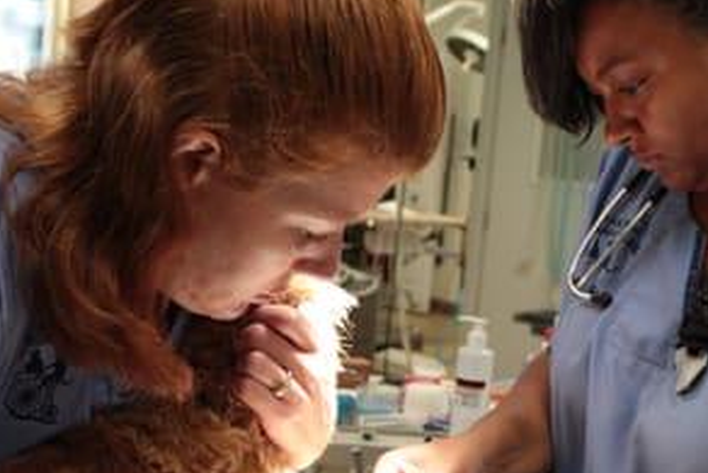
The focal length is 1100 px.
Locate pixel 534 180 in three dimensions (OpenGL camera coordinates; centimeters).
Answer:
(83, 26, -504)

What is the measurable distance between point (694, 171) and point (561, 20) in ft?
0.69

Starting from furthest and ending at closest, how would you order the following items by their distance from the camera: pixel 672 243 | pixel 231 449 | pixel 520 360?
pixel 520 360
pixel 672 243
pixel 231 449

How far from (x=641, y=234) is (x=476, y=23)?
3889mm

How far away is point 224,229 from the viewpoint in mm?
877

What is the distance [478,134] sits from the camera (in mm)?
5161

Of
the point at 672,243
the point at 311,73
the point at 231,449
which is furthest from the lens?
the point at 672,243

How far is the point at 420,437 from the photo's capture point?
2058 millimetres

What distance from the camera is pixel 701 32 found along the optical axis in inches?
41.6

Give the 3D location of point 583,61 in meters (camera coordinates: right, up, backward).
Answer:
(0.24, 0.18, -1.16)

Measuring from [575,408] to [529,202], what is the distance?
3.85m

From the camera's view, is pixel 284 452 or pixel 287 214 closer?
pixel 287 214

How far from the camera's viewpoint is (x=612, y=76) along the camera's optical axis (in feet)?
3.71

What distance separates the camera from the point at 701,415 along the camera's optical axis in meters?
1.01

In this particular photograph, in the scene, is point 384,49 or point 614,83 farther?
point 614,83

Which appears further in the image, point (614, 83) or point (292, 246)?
point (614, 83)

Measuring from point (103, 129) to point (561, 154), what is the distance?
430 centimetres

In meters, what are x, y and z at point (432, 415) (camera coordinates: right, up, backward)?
(0.16, -0.35, -2.15)

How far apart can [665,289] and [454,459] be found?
317 millimetres

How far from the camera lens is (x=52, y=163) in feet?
2.71

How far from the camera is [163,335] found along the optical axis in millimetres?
980

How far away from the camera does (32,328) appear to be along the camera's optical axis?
34.4 inches

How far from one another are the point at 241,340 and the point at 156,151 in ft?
0.89
